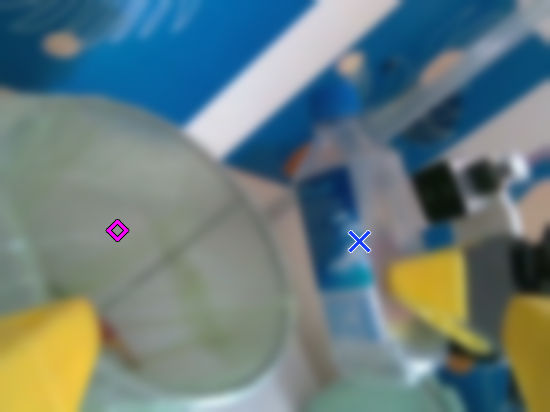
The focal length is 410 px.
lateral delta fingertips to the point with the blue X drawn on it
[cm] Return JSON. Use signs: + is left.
{"left_cm": -3.2}
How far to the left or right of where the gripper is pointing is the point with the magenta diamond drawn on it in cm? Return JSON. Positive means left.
{"left_cm": 20.2}
